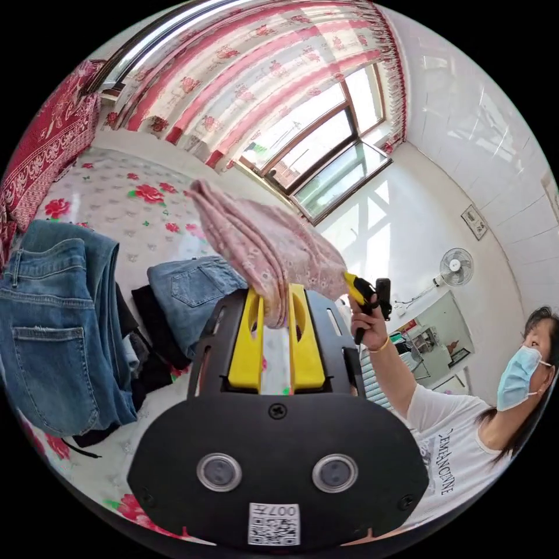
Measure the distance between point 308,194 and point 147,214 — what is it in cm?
219.4

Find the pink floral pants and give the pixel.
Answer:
(262, 244)

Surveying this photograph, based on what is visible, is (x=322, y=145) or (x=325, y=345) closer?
(x=325, y=345)

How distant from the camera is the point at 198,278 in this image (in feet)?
1.426

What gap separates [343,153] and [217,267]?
8.300ft

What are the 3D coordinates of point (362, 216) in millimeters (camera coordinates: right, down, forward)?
(1160, -956, 2059)

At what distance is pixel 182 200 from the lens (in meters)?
0.869

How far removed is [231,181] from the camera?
1300mm

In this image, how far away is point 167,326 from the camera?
0.323 m

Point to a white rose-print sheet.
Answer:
[122, 203]

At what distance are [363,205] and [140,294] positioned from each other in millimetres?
2588

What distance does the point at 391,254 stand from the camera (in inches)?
75.18

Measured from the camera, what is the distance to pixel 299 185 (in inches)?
83.10

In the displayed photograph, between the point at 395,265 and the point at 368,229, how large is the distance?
2.058 feet

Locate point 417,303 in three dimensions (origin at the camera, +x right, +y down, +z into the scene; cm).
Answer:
(182.8, 25.6, 174.0)

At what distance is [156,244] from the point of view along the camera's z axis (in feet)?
1.747

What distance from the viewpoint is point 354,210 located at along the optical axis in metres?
2.100

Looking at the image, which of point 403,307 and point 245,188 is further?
point 403,307

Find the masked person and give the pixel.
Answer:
(513,379)

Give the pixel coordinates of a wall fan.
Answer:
[455, 268]
